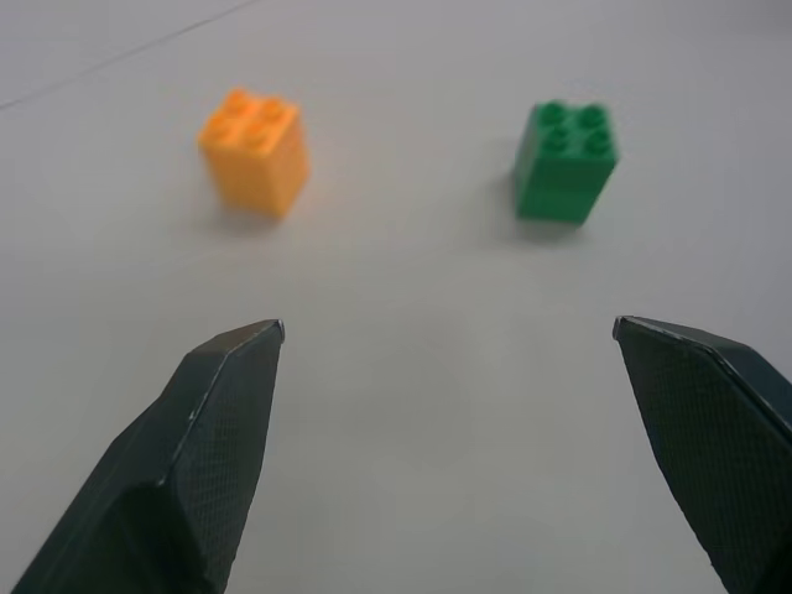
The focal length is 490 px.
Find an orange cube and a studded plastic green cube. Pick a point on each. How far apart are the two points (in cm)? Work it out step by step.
Orange cube: pixel (251, 141), depth ~ 16.4 cm
Studded plastic green cube: pixel (567, 155), depth ~ 16.6 cm
Gap in the image plane ~ 10.7 cm
Depth gap = 16.6 - 16.4 = 0.2 cm
Distance = sqrt(gap in the image plane**2 + depth gap**2) = sqrt(10.7**2 + 0.2**2) = 10.7 cm
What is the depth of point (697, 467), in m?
0.073
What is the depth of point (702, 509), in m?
0.072
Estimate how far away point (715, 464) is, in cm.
6.9
